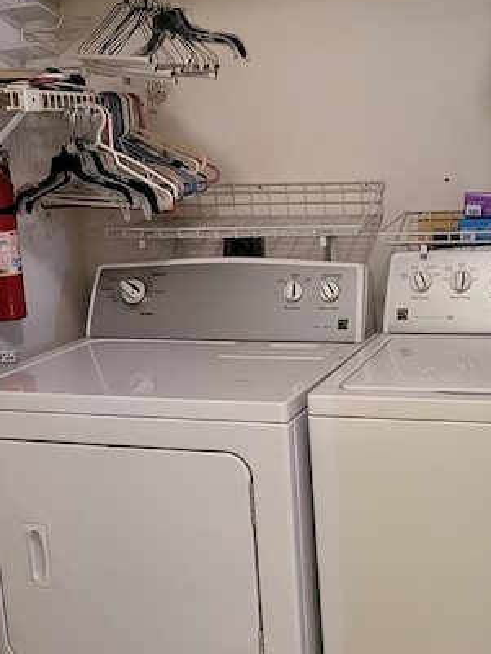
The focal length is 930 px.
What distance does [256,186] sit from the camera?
2.44 meters

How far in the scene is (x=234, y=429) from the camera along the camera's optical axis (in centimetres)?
168

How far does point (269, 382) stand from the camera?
180cm

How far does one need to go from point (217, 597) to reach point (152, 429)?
34 centimetres

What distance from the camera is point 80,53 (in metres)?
2.12

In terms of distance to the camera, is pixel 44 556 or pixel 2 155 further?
pixel 2 155

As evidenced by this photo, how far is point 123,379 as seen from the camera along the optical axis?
1929mm

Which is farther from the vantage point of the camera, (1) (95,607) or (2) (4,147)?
(2) (4,147)

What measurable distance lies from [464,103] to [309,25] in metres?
0.44

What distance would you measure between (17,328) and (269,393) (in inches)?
35.6

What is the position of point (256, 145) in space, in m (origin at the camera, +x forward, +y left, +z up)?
(2.44, -0.03, 0.47)

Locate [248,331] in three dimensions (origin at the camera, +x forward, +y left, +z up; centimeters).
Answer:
(221, -1, -1)

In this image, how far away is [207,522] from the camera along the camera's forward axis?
174 cm

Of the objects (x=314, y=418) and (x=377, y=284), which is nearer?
(x=314, y=418)

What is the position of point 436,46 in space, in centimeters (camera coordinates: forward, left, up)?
(221, -46, 67)

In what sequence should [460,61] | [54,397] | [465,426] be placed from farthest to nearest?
[460,61]
[54,397]
[465,426]

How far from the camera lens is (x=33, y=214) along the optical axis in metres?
2.44

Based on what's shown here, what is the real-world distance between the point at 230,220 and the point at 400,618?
1.18 meters

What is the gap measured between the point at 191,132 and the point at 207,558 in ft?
3.96

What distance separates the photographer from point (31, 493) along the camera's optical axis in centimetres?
191

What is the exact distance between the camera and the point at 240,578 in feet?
5.69

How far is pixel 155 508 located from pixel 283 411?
13.4 inches

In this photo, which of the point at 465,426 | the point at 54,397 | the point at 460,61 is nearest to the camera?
the point at 465,426
